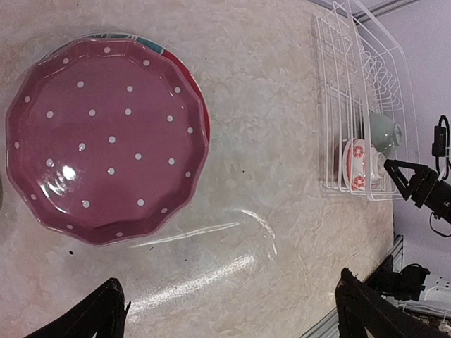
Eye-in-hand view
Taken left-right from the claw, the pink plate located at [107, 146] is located 109 mm left.
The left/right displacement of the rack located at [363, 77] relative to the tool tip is 223 mm right.
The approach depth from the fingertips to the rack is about 309 mm.
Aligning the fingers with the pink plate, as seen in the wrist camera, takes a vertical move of 14 mm up.
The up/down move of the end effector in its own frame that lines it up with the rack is 70 mm up.
